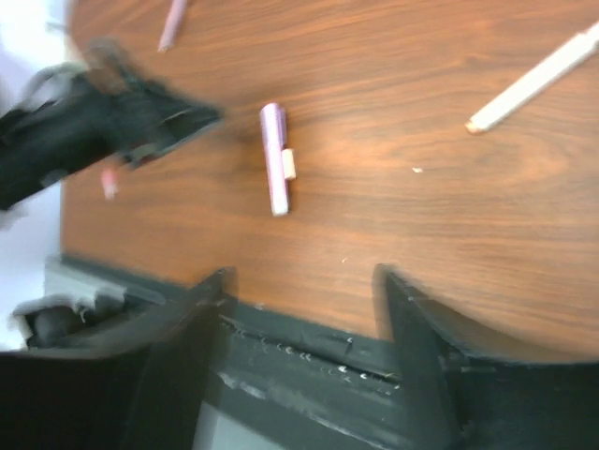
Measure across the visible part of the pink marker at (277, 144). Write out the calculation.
Real size ~ 11.6 cm
Edge pixels: (272, 103), (286, 213)
Size in the image = sqrt((286 - 272)**2 + (213 - 103)**2) = 111 px
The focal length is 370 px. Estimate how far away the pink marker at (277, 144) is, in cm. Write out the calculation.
Depth = focal length * real size / size in the image = 370 * 11.6 / 111 = 38.7 cm
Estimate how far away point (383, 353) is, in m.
0.35
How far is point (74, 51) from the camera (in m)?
0.65
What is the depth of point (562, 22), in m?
0.27
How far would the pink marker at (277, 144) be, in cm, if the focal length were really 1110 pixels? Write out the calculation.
Depth = focal length * real size / size in the image = 1110 * 11.6 / 111 = 116.0 cm
